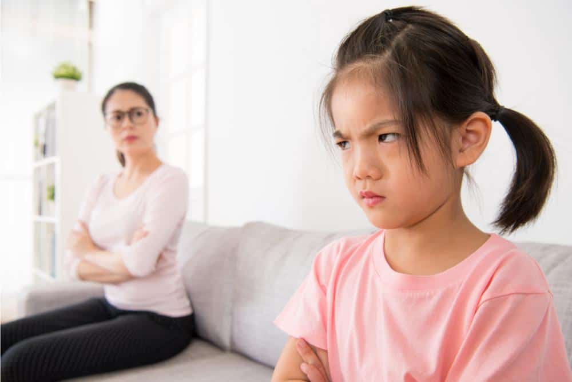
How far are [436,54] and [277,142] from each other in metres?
1.34

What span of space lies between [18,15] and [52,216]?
74.6 inches

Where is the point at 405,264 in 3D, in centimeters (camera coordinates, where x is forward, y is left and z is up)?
(73, -19, -12)

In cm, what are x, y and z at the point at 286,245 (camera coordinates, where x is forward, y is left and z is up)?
(147, 0, -17)

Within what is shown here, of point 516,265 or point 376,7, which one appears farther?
point 376,7

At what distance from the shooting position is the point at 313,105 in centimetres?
173

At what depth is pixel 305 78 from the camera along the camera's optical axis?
1.81m

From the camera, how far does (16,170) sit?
3865 millimetres

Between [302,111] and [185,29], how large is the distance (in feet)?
5.13

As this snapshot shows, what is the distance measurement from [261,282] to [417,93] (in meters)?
0.96

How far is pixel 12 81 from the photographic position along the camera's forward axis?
151 inches

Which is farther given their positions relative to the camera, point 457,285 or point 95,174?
point 95,174

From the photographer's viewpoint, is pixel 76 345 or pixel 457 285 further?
pixel 76 345

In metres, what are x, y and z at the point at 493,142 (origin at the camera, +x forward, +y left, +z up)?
(1.20, -0.54, 0.12)

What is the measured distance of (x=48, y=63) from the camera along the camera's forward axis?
13.1 ft

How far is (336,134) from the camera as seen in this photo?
704 millimetres

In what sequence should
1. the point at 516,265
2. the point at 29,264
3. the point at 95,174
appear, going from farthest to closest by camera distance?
the point at 29,264 → the point at 95,174 → the point at 516,265

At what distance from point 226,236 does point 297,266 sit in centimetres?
48

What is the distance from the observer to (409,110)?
0.64 m

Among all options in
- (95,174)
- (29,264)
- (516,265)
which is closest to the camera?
(516,265)

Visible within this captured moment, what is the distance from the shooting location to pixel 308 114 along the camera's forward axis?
180 centimetres

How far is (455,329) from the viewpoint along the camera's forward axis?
0.65m

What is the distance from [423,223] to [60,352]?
1122mm
